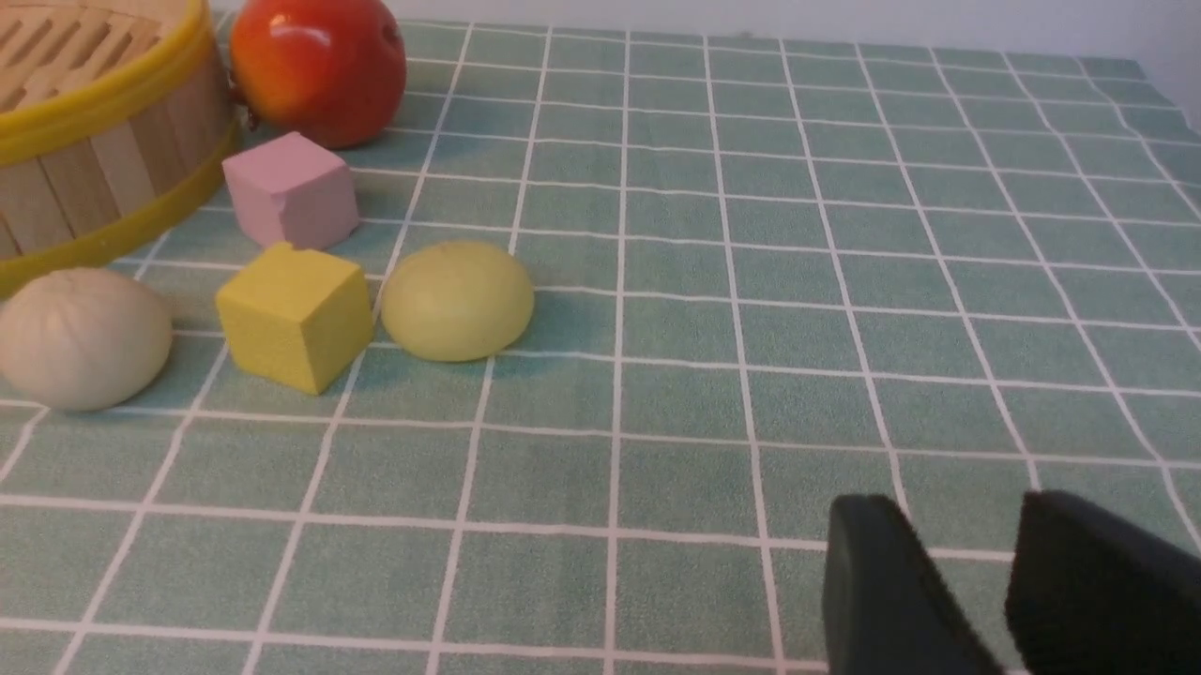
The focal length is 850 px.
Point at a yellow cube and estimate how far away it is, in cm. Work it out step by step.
Location: (294, 303)
Endpoints: (220, 289), (370, 341)
Size in pixels = √((370 − 220)² + (341 − 289)²) = 159 px
True size ≈ 5.5 cm
Distance = focal length × true size / size in pixels = 850 × 5.5 / 159 = 29.4 cm
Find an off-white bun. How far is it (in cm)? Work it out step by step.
Location: (85, 320)
Endpoints: (86, 268), (86, 410)
Size in pixels = 410 − 268 = 142 px
True size ≈ 4.8 cm
Distance = focal length × true size / size in pixels = 850 × 4.8 / 142 = 28.7 cm
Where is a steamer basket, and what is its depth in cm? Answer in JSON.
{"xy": [118, 120], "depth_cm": 33.0}
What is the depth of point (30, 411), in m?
0.292
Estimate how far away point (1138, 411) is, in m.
0.326
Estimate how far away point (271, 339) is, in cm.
29.2
